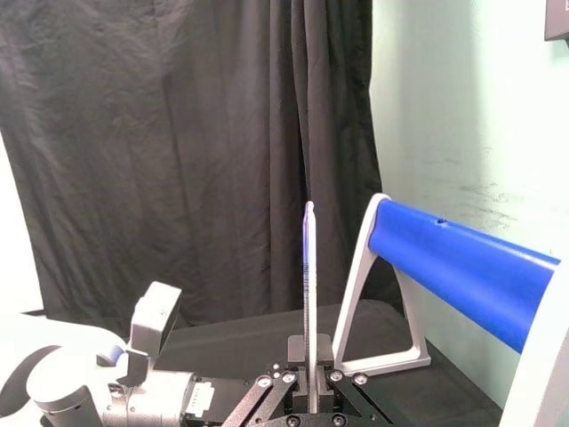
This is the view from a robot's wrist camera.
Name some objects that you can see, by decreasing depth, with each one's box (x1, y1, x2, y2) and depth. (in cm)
black curtain: [0, 0, 381, 333]; 117.5 cm
blue and white rack: [333, 194, 569, 427]; 24.5 cm

